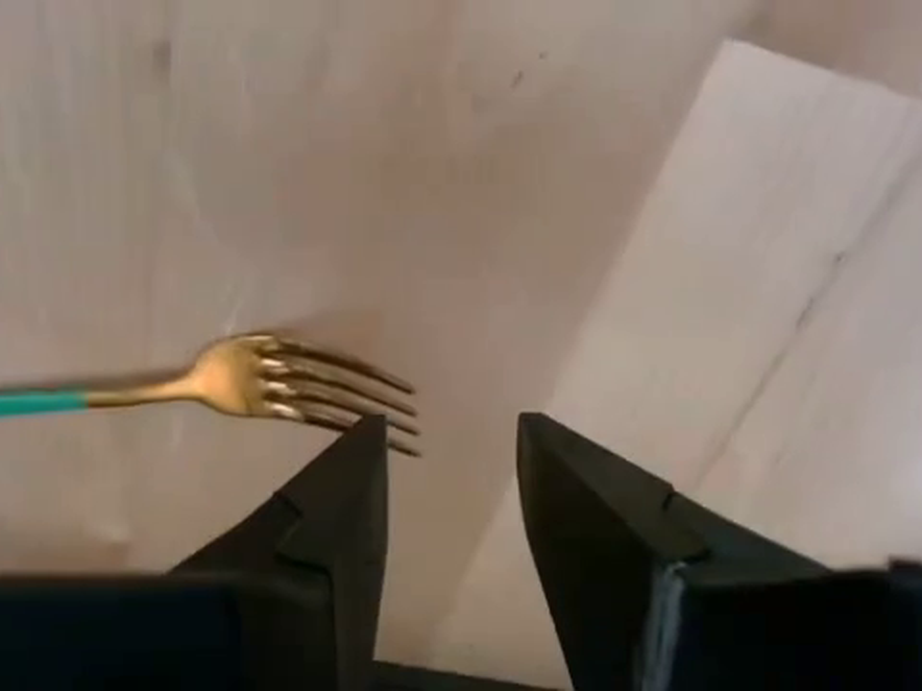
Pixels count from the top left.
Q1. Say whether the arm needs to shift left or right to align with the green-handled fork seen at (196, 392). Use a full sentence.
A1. In this image, the green-handled fork seen at (196, 392) sits on the gripper's left.

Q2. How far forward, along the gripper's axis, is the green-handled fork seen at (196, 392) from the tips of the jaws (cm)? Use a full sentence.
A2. The fingertips would draw level with the green-handled fork seen at (196, 392) after a forward move of 3.8cm.

